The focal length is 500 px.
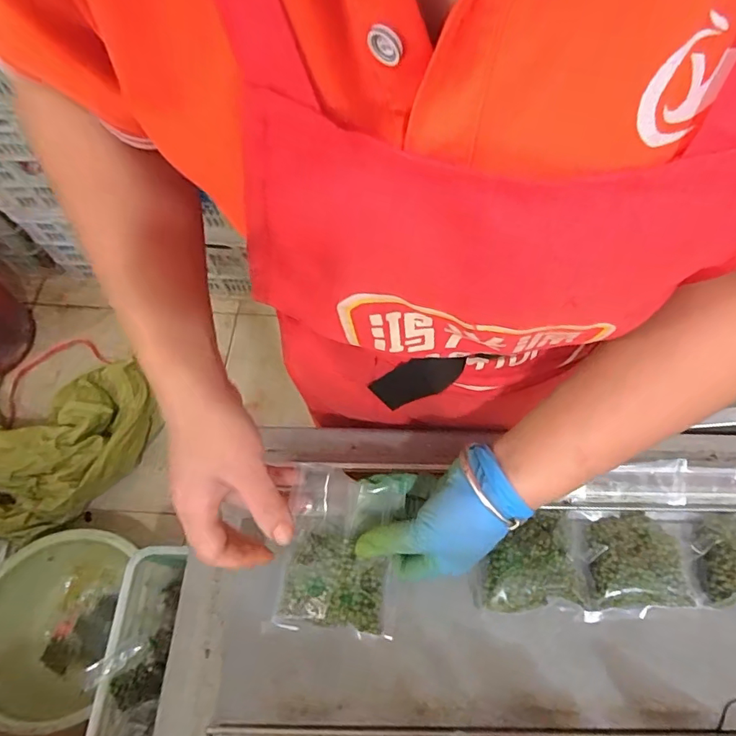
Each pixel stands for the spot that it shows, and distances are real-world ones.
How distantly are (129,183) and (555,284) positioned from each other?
0.282 meters

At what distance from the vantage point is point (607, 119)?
0.169 meters

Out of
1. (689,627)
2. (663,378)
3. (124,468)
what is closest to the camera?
(663,378)

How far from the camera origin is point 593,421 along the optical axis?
293 mm

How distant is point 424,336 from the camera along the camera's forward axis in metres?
0.301

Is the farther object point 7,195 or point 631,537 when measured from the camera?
point 7,195

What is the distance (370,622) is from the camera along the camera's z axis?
0.368 m

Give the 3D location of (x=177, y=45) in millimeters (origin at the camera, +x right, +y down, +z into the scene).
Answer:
(-65, -112, 208)

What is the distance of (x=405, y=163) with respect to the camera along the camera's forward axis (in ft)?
0.653

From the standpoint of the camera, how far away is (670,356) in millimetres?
270

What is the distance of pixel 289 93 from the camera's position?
19.4cm

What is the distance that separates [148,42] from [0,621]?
136.4 cm

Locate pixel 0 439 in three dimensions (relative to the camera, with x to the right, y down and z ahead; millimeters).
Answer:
(-849, 186, 1286)

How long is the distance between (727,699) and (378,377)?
38.5 centimetres

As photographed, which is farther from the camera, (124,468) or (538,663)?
(124,468)

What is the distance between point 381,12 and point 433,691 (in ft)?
1.333

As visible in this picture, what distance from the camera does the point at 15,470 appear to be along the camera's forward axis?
4.109ft

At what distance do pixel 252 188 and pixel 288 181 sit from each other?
17 mm

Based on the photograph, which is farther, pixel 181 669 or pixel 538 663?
pixel 181 669

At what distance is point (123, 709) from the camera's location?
0.849m

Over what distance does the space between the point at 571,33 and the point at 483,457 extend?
0.770ft

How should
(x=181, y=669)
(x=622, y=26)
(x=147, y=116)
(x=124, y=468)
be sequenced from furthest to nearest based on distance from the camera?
(x=124, y=468) → (x=181, y=669) → (x=147, y=116) → (x=622, y=26)

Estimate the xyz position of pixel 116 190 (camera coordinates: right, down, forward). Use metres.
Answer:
(-0.151, -0.105, 0.353)
